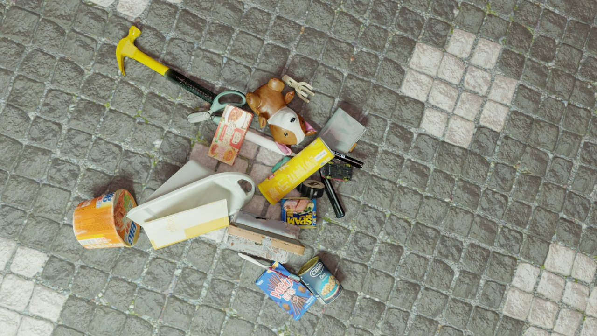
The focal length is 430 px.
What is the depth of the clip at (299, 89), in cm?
120.6
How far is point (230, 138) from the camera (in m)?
1.147
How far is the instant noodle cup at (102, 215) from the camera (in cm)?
108.7
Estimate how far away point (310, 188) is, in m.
1.157
